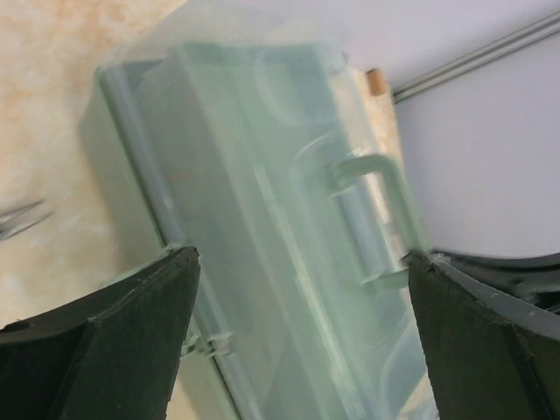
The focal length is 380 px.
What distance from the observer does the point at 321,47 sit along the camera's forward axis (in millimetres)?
378

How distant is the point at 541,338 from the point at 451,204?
0.84 m

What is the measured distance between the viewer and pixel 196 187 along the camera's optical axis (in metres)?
0.32

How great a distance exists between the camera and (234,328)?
336 millimetres

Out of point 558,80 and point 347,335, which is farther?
point 558,80

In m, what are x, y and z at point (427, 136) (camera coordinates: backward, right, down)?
(-0.877, 0.350, -0.175)

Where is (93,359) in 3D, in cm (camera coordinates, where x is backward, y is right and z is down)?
(-7.9, -3.8, 3.1)

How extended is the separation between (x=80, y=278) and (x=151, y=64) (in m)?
0.22

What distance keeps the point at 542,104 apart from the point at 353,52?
15.07 inches

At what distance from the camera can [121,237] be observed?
412 mm

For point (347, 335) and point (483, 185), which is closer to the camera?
point (347, 335)

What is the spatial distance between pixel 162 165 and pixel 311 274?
15.8cm

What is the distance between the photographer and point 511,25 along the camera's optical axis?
0.69 m

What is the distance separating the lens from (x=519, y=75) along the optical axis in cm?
73.4

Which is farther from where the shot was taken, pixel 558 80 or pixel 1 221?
pixel 558 80

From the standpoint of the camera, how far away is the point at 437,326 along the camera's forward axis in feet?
0.38

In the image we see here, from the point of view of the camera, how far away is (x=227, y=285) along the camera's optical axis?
0.33m

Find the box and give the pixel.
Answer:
(239, 175)
